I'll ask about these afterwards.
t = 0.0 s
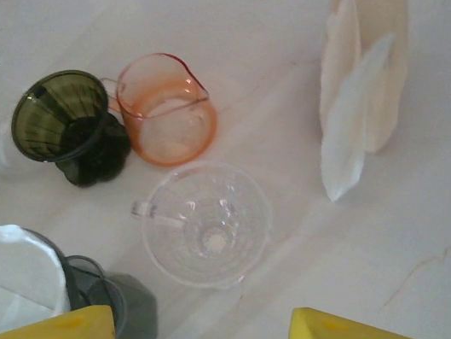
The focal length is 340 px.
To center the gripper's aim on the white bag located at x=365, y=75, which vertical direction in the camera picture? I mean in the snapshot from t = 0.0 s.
Up, as the camera sees it.
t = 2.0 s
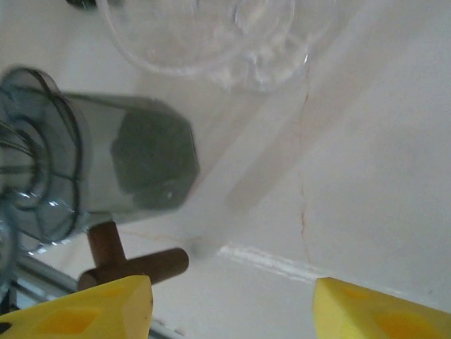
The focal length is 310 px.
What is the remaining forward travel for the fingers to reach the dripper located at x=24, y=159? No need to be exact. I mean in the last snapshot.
7 centimetres forward.
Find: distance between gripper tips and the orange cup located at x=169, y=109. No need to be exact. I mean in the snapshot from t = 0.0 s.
35 centimetres, roughly.
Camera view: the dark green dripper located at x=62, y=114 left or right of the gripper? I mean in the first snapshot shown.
Going by the photo, left.
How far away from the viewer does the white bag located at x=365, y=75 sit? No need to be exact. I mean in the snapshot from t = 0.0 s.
About 26 centimetres from the camera.
